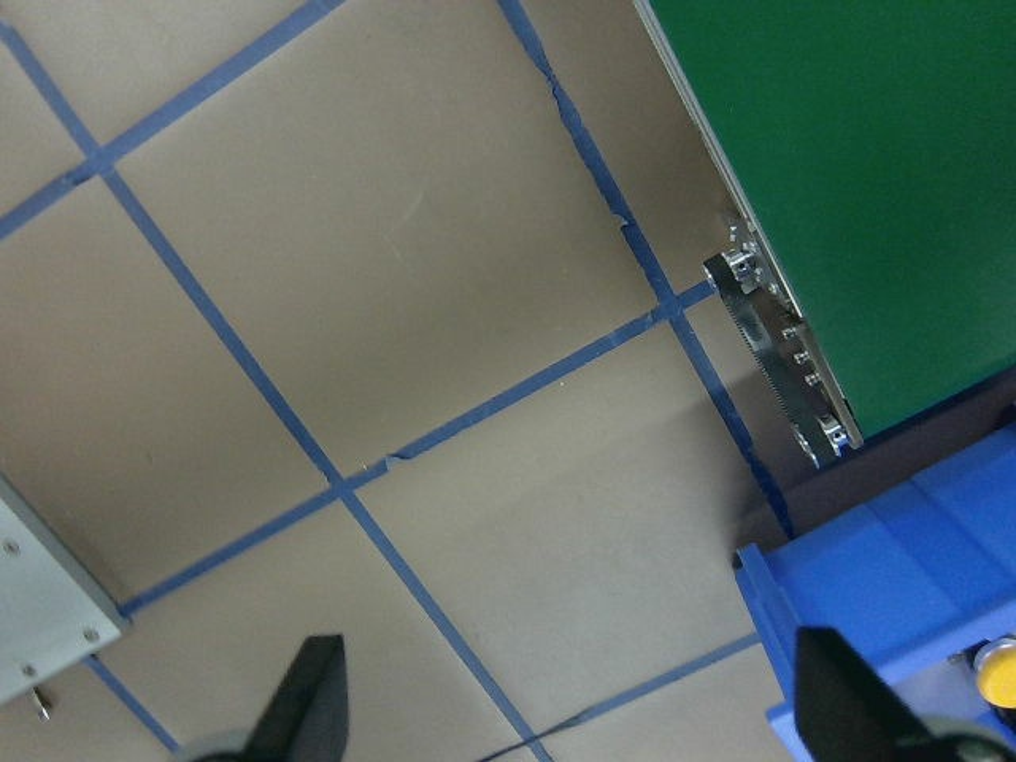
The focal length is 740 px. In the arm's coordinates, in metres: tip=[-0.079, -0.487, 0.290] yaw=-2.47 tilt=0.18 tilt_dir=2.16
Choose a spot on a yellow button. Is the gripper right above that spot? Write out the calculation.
Yellow button: pixel (992, 683)
Spot straight below the gripper: (540, 342)
Offset right in the picture ≈ 0.260 m
Offset up in the picture ≈ -0.195 m
Picture right, in the arm's axes = (cos(yaw), sin(yaw)) = (cos(-2.47), sin(-2.47)) = (-0.783, -0.622)
Picture up, in the arm's axes = (-sin(yaw), cos(yaw)) = (0.622, -0.783)
Move = offset right · picture right + offset up · picture up = 0.260 · (-0.783, -0.622) + (-0.195) · (0.622, -0.783) = (-0.325, -0.009) m
New position = tip + move = (-0.079, -0.487) + (-0.325, -0.009) = (-0.404, -0.496) m
Distance to move = √((-0.325)² + (-0.009)²) = 0.325 m
Lined up (within 0.02 m)? 0.325 ≥ 0.02, so no
